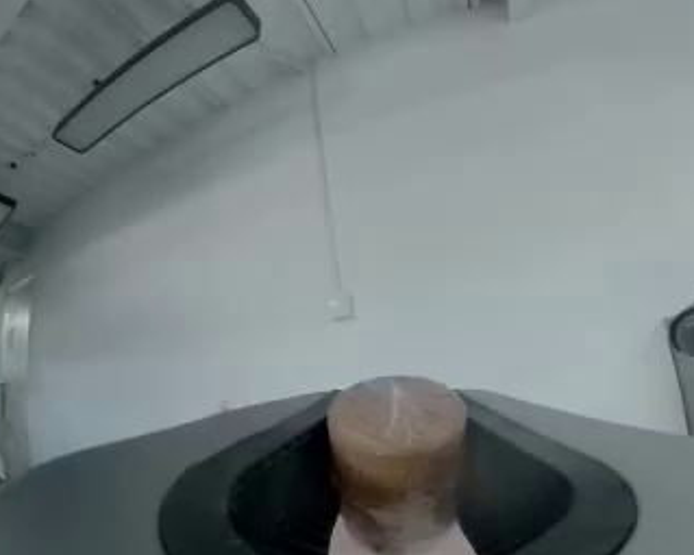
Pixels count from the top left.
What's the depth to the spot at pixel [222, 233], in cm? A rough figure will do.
It's about 152 centimetres away.
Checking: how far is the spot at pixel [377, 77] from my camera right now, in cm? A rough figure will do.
133 centimetres or so.
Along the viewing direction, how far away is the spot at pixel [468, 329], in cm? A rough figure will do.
About 100 centimetres.
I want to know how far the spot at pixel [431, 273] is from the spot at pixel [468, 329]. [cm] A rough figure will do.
approx 22 centimetres
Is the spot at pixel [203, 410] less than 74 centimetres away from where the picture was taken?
No.
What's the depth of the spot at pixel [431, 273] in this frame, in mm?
1082 millimetres.
